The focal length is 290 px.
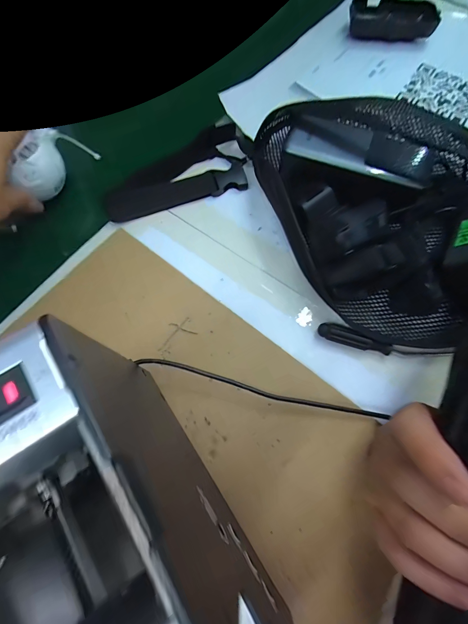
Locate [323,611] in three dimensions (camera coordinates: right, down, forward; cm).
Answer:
(5.7, 19.1, 18.3)

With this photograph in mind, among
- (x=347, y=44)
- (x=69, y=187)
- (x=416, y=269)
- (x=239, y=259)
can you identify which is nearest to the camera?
(x=416, y=269)

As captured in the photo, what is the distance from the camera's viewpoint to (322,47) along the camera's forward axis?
389 mm

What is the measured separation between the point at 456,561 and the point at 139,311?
0.254 m

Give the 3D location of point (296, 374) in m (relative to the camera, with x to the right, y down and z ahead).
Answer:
(0.051, 0.051, 0.235)

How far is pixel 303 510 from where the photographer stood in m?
0.202

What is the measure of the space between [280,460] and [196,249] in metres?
0.196

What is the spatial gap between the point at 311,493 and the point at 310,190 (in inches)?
9.72

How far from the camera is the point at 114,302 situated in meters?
0.255

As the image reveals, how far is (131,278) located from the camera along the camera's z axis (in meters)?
0.266

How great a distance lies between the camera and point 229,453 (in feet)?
0.709

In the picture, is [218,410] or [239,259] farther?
[239,259]

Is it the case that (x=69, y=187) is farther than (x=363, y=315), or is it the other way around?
(x=69, y=187)

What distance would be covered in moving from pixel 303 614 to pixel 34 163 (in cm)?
41.5

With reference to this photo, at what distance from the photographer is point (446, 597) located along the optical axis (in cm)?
13.9

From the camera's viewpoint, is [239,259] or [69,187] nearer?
[239,259]

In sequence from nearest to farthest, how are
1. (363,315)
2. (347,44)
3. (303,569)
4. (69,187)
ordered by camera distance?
(303,569) → (363,315) → (347,44) → (69,187)

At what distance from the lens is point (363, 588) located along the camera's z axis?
19.3 centimetres

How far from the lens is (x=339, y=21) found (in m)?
0.396

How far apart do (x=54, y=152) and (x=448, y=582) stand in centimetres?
43.7

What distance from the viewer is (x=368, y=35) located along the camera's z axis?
396 millimetres

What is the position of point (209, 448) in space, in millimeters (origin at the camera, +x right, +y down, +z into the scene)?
(-19, 103, 217)

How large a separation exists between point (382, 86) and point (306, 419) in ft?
1.330
